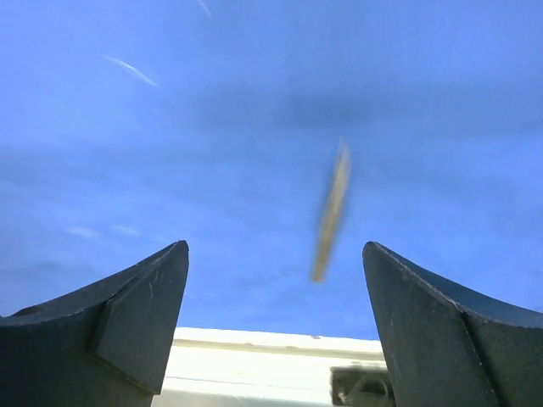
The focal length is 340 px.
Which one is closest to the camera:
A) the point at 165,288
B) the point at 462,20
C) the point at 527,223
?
the point at 165,288

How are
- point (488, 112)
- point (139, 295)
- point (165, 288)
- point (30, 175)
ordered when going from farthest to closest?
point (30, 175) → point (488, 112) → point (165, 288) → point (139, 295)

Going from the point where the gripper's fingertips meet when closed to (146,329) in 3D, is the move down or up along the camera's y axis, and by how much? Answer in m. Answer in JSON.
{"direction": "down", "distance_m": 0.019}

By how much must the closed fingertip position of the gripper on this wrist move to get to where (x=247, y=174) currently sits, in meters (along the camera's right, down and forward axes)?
(-0.020, -0.042, 0.086)

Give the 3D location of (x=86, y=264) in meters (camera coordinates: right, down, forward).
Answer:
(-0.183, 0.054, 0.317)

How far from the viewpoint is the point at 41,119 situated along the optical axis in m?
0.23

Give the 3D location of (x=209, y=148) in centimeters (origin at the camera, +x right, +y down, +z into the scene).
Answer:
(-4.7, -4.1, 22.6)

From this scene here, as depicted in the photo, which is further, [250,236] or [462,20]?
[250,236]

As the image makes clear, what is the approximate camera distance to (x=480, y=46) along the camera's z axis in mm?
174

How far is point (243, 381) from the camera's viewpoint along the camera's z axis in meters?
0.41

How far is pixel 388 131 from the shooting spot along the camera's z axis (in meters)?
0.21

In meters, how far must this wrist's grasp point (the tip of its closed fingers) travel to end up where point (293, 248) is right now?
0.12

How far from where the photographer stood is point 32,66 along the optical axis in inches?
8.21

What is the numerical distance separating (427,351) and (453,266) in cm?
20.1

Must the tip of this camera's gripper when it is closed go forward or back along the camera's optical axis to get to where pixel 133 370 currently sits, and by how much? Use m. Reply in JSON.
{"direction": "back", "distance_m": 0.058}

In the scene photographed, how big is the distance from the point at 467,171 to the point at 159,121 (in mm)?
202

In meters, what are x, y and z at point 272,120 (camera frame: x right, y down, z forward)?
(-0.003, -0.056, 0.211)

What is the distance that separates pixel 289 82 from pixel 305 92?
0.01 meters

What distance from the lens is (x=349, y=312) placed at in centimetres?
31.0

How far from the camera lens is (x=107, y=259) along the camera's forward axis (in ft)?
1.01

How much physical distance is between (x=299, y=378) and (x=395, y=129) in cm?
31.4

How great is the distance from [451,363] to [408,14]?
0.553ft

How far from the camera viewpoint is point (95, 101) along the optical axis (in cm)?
21.6

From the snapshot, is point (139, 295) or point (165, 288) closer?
point (139, 295)

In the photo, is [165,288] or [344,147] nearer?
[165,288]

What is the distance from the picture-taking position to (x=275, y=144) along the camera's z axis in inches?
8.67

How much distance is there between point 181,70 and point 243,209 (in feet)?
0.34
